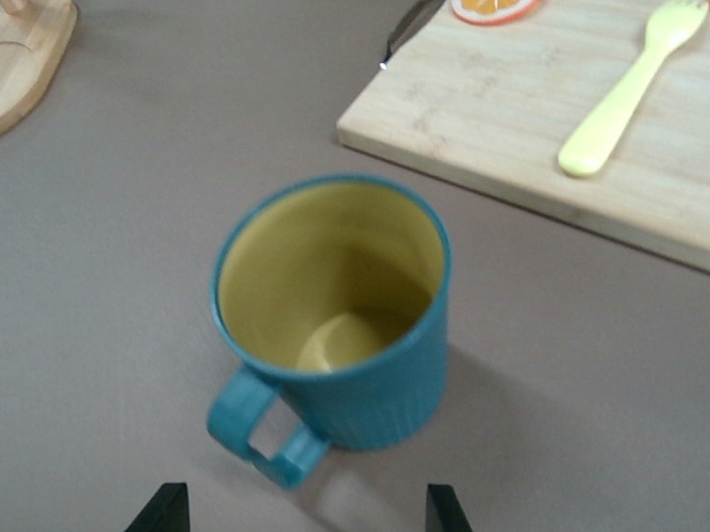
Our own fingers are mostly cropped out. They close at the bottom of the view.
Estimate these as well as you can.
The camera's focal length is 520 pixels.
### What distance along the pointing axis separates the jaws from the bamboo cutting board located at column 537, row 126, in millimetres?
143 millimetres

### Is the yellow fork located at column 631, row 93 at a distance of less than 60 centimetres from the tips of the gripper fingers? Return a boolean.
true

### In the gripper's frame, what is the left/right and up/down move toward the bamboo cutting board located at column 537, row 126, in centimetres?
12.2 centimetres to the right, 16.3 centimetres up

